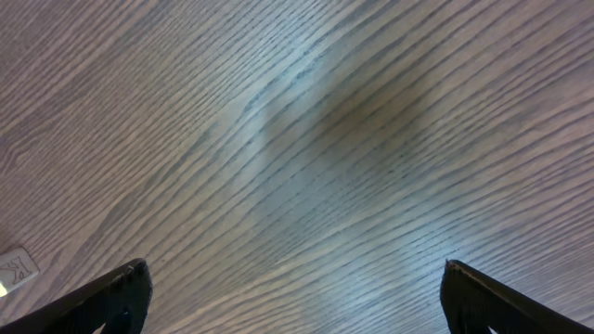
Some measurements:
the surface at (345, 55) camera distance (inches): 7.9
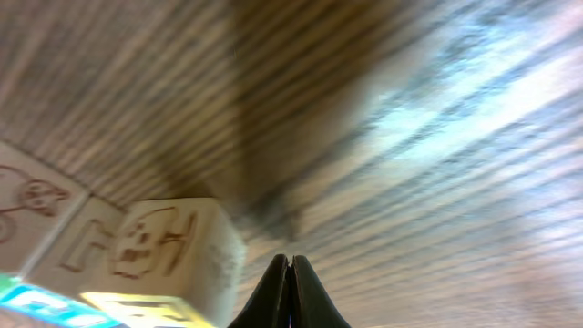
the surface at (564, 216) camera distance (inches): 3.1
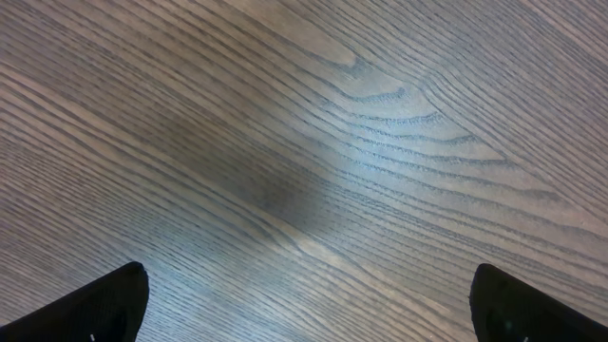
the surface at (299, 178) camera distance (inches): 8.5
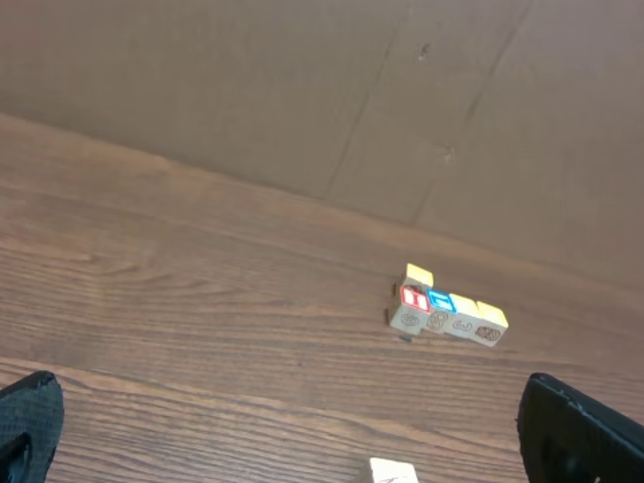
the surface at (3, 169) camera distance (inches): 16.4
